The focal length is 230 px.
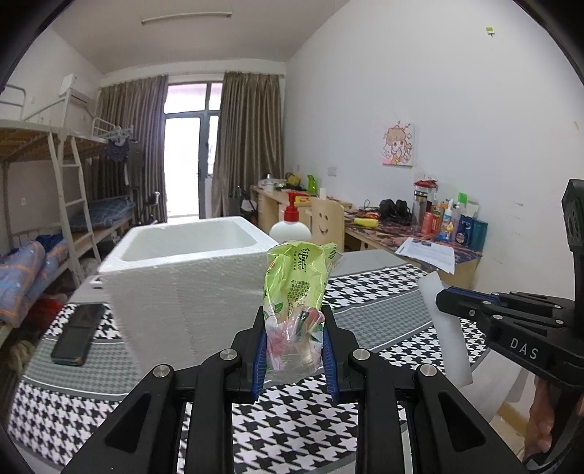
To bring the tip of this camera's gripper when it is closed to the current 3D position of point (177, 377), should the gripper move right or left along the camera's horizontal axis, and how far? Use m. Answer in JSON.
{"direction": "left", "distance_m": 0.043}

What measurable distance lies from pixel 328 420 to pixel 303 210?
65.98 inches

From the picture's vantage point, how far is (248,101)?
3.029m

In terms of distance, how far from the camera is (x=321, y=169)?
7.839 ft

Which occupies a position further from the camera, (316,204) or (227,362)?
(316,204)

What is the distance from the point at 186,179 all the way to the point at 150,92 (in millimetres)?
1739

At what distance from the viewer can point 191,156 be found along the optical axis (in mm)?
3203

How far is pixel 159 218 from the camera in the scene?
3.168 m

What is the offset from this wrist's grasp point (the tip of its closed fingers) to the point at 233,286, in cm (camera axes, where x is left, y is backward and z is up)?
(5.4, -6.4, 0.6)

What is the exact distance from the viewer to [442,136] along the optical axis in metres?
0.953

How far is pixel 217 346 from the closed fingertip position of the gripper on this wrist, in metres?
0.115

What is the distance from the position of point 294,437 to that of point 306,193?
2.426 m

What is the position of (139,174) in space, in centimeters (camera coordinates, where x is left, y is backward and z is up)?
(238.2, -271.9, 123.9)

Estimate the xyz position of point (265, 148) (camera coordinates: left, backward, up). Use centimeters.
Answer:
(46.6, -342.1, 174.3)

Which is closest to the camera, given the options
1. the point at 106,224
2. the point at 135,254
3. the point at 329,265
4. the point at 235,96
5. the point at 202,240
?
the point at 329,265

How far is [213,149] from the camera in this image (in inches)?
128.96

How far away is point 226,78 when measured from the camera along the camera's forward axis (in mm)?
2751

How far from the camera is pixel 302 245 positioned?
118 mm

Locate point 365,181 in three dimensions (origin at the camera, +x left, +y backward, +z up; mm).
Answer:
(-588, -1709, 599)

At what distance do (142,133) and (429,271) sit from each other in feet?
12.948

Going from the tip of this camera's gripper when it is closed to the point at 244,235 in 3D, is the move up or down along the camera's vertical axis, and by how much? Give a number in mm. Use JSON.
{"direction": "up", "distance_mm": 58}

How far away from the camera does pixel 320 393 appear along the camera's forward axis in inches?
9.02

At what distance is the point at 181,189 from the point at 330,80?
280.8 centimetres

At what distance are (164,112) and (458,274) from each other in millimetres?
4214

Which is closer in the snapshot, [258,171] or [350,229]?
[350,229]

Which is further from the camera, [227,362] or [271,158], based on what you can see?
[271,158]

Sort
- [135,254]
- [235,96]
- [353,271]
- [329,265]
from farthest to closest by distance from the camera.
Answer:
[235,96], [353,271], [135,254], [329,265]
